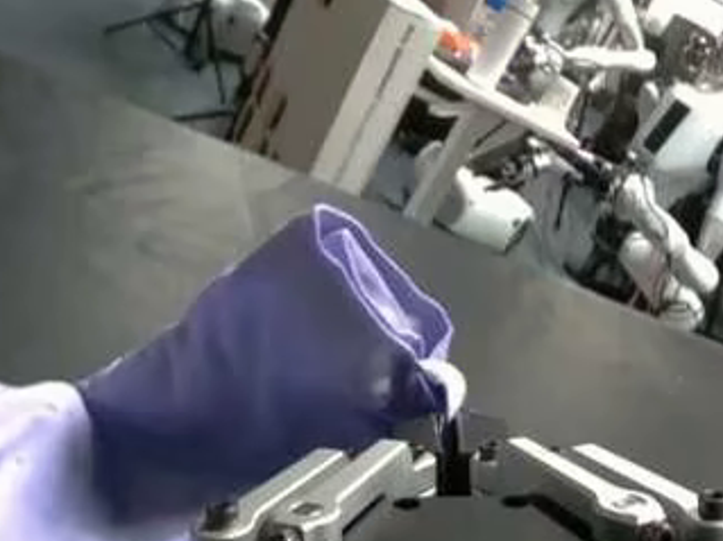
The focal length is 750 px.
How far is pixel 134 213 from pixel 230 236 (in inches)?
2.38

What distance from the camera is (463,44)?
1.55m

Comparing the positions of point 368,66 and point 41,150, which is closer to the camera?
point 41,150

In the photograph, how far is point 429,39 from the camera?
130.1cm

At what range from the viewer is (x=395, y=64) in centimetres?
131.0

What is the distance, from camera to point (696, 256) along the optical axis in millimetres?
1905

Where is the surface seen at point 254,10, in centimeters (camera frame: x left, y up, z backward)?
(51.9, 128.4, -367.7)

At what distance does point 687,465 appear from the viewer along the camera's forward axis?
0.54m

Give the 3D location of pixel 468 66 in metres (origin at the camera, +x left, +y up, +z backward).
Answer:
(-0.222, 0.422, -1.520)

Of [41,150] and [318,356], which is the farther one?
[41,150]

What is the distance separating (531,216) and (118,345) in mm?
3037

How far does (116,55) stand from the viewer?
10.052 ft

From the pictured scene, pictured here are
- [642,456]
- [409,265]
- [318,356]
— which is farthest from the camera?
[409,265]

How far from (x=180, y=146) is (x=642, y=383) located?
423mm

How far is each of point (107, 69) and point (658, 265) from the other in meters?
2.12

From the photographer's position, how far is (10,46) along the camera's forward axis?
8.600 feet

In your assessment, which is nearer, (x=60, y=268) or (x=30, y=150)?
(x=60, y=268)

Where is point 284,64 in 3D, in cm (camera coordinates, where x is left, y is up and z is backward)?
(18.1, 49.3, -178.5)

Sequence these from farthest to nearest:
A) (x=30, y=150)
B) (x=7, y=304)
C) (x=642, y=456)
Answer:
1. (x=642, y=456)
2. (x=30, y=150)
3. (x=7, y=304)

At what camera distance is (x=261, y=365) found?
0.870ft

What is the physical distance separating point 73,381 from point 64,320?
0.04 metres

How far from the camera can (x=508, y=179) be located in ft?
8.05

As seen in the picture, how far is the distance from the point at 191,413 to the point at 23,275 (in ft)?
0.44
